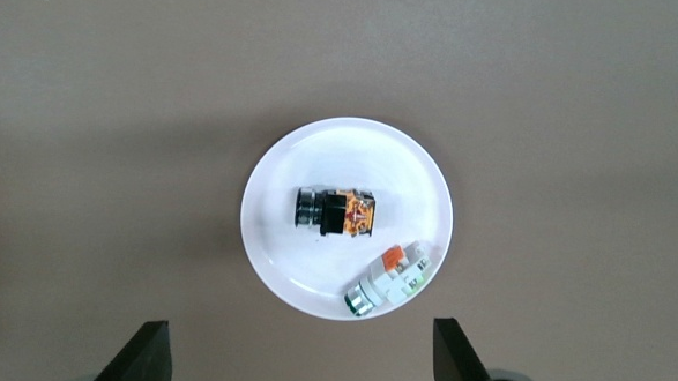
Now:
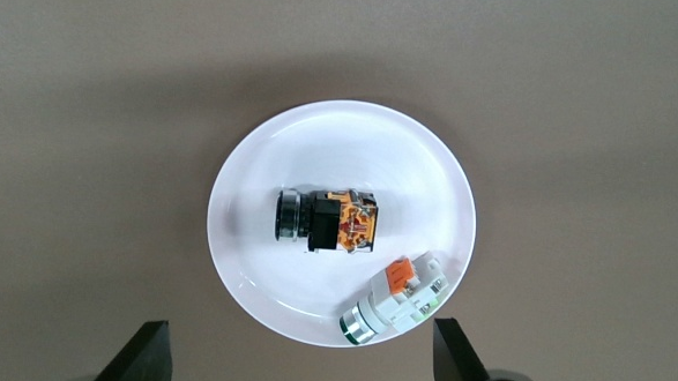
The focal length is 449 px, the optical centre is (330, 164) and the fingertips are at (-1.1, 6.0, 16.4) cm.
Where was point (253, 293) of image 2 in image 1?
[276, 274]
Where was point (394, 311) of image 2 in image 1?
[388, 284]
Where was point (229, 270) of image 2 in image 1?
[256, 254]
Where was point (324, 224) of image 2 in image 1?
[333, 215]
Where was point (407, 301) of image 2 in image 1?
[398, 277]
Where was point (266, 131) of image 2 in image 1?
[287, 142]
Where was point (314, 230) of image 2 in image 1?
[325, 219]
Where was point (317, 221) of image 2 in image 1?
[327, 212]
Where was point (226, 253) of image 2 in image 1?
[255, 240]
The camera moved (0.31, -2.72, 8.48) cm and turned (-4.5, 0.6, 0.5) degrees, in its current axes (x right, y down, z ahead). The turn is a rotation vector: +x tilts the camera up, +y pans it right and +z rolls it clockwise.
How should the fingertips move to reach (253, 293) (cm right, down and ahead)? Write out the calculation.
Match in image 1: (276, 274)
Lens distortion: small
Corrected for the turn = (276, 274) rotated by (4.5, -0.6, -0.5) degrees = (273, 238)
Disparity in y = 238 − 293 = -55 px
Pixels from centre = 238 − 164 = 74 px
Depth = (focal length × move down − pixels from centre × move ahead) / disparity = (449 × (-2.72) − 74 × 8.48) / (-55) = (-1221.28 − 627.52) / (-55) = -1848.8 / (-55) = 33.6 cm
Right of the camera = (x − centre x) × depth / focal length = (253 − 330) × 33.6 / 449 = -5.8 cm
Down from the camera = (y − centre y) × depth / focal length = (293 − 164) × 33.6 / 449 = 9.7 cm
From the fingertips = (right, down, depth) − fingertips = (-5.8, 9.7, 33.6) − (-1.1, 6.0, 16.4) = (-4.7, 3.7, 17.2) cm
Is that point where the fingertips would close? no
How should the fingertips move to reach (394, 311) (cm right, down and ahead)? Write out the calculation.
Match in image 1: (388, 284)
Lens distortion: small
Corrected for the turn = (388, 284) rotated by (4.5, -0.6, -0.5) degrees = (383, 246)
Disparity in y = 246 − 311 = -65 px
Pixels from centre = 246 − 164 = 82 px
Depth = (focal length × move down − pixels from centre × move ahead) / disparity = (449 × (-2.72) − 82 × 8.48) / (-65) = (-1221.28 − 695.36) / (-65) = -1916.64 / (-65) = 29.5 cm
Right of the camera = (x − centre x) × depth / focal length = (394 − 330) × 29.5 / 449 = 4.2 cm
Down from the camera = (y − centre y) × depth / focal length = (311 − 164) × 29.5 / 449 = 9.7 cm
From the fingertips = (right, down, depth) − fingertips = (4.2, 9.7, 29.5) − (-1.1, 6.0, 16.4) = (5.3, 3.7, 13.1) cm
Is that point where the fingertips would close? no
